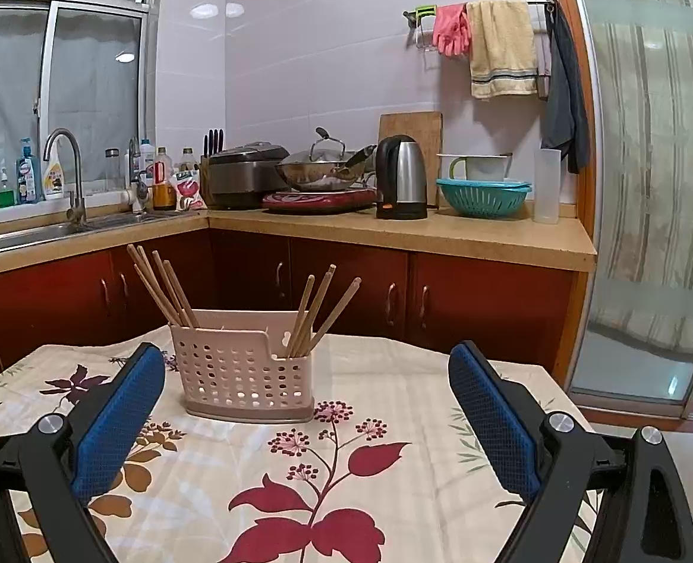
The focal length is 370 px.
z offset the spot at pixel (196,182) from the spot at pixel (351,374) - 77 centimetres
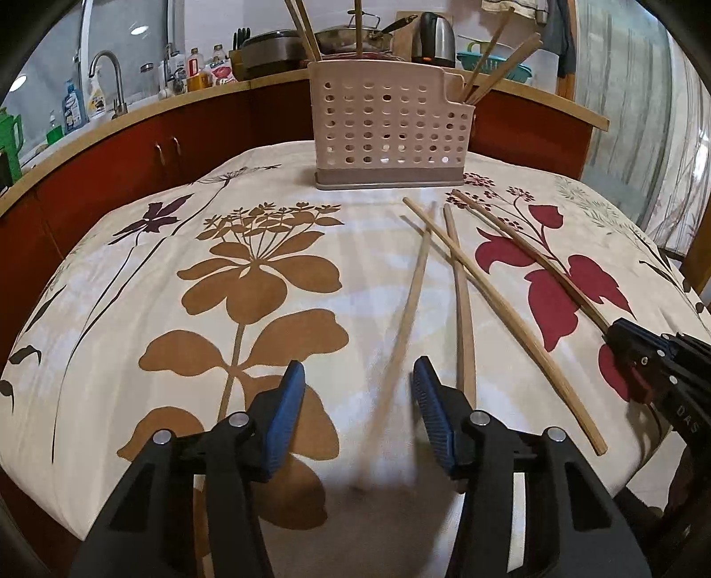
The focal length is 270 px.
z offset the spot at pixel (429,260) from the spot at pixel (268,372) - 6 centimetres
